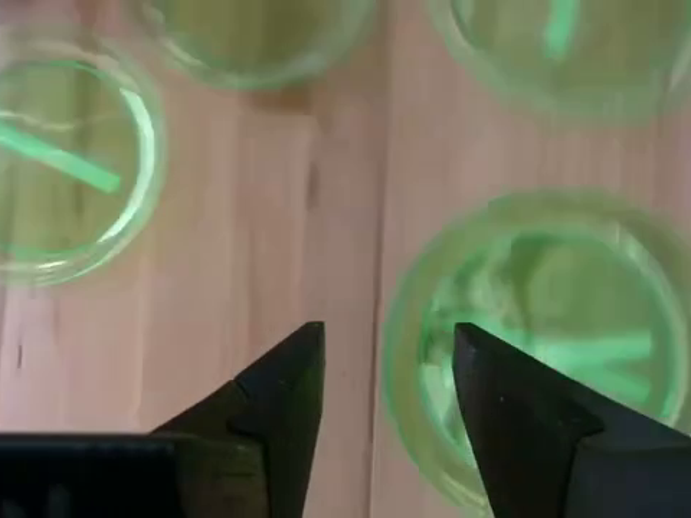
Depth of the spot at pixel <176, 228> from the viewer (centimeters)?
28.0
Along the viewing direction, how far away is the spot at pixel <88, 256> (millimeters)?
282
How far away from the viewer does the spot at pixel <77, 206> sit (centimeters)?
28.4
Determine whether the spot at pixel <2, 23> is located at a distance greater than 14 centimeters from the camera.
yes
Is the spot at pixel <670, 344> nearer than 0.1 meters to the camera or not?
no
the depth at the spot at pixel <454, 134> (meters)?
0.230
